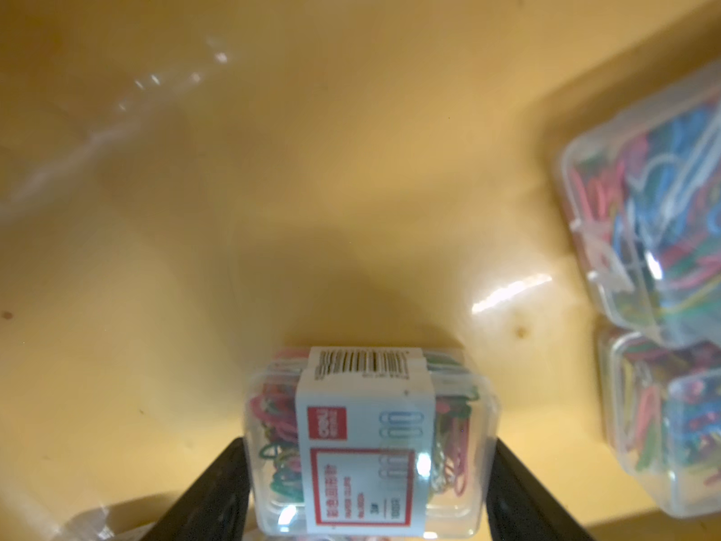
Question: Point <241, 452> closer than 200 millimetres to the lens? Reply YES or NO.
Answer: YES

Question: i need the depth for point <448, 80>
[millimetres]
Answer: That's 78 millimetres.

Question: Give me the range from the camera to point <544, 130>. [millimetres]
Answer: It's about 79 millimetres away.

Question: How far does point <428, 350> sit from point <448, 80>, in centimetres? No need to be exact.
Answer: Straight line: 7 centimetres.

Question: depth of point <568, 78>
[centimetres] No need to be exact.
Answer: It's roughly 7 centimetres from the lens.

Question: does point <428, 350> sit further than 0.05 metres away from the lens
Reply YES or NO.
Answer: YES

